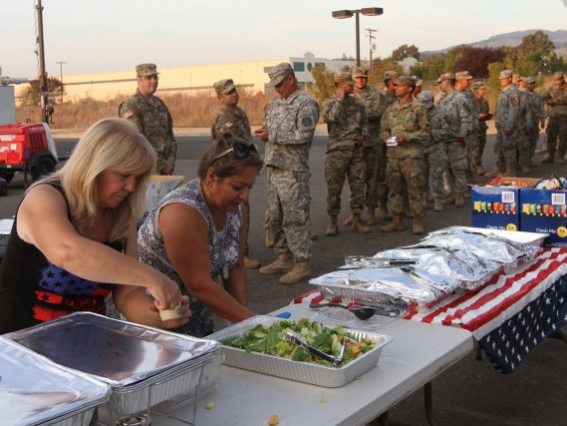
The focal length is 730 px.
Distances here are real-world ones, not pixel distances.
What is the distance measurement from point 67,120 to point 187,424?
42911 mm

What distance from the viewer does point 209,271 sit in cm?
267

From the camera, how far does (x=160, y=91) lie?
6089 centimetres

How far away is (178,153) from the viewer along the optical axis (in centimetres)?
2141

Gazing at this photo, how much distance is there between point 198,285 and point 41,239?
0.75 metres

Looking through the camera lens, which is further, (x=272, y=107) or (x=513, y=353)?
(x=272, y=107)

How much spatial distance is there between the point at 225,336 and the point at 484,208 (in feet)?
8.28

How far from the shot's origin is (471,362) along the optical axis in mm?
4440

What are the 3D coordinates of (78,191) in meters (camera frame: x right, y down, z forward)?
(-0.61, -0.06, 2.15)

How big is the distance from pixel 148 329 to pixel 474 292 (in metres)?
1.68

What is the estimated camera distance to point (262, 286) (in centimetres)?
633

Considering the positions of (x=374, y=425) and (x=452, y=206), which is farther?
(x=452, y=206)

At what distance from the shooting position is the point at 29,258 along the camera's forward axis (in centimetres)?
226

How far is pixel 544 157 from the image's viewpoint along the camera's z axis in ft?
50.6

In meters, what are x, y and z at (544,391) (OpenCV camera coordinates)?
(1.43, 0.98, 3.98)

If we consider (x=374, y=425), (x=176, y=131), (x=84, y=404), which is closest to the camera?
(x=84, y=404)

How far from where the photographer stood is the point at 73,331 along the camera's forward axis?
1952 mm

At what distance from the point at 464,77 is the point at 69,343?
10.1 m

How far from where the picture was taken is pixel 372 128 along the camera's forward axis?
30.5 ft

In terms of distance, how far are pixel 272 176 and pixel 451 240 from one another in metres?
3.27

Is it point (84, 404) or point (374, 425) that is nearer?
point (84, 404)

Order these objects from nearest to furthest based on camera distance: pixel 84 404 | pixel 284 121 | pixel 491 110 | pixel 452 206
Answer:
pixel 84 404 → pixel 284 121 → pixel 452 206 → pixel 491 110

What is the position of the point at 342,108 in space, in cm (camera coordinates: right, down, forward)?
(69, -122, 849)
